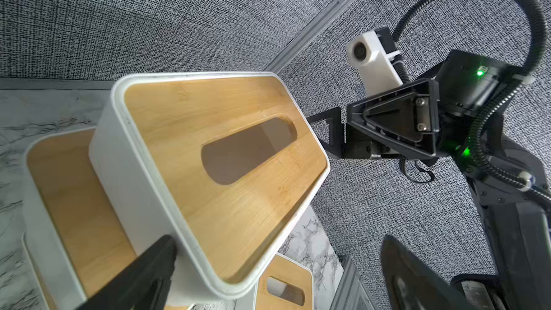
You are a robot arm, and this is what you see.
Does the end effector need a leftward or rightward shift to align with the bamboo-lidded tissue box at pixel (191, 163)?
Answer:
Looks like left.
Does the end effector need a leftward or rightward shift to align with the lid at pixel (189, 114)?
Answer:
Looks like left.
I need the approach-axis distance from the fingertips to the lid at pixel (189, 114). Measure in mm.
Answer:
Still 52 mm.
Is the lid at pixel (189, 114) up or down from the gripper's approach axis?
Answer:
It's up in the gripper's frame.
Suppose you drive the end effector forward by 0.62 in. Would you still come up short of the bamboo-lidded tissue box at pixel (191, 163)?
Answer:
Yes
